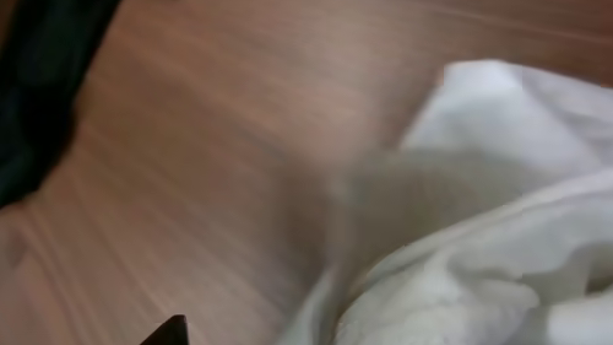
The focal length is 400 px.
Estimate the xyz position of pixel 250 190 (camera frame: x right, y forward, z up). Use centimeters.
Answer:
(-3.6, 25.2, -1.2)

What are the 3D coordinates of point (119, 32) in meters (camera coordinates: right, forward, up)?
(-0.173, 0.360, 0.129)

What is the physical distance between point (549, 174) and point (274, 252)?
144mm

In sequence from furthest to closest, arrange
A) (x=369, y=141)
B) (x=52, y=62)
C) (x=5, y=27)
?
(x=5, y=27) → (x=52, y=62) → (x=369, y=141)

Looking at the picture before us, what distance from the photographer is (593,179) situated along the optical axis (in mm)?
154

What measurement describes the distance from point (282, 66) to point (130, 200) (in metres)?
0.168

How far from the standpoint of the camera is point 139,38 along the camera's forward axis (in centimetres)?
34.2

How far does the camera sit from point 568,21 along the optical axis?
0.178 metres

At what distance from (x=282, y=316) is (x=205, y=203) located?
3.73 inches

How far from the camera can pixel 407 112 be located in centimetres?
20.7

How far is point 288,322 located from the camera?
223 millimetres

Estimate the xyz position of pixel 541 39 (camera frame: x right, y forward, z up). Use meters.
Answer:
(0.102, 0.182, 0.058)

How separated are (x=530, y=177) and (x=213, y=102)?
0.201 metres

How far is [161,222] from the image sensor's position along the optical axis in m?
0.292

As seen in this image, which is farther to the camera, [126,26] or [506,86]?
[126,26]

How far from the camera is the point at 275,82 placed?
10.05 inches

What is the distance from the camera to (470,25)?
7.81 inches

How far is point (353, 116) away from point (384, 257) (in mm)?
78

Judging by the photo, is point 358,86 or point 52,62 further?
point 52,62

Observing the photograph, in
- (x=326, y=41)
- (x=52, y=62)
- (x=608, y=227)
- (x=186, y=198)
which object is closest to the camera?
(x=608, y=227)

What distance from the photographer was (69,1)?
1.282ft

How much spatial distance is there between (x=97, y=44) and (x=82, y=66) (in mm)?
26

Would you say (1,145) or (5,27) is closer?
(1,145)
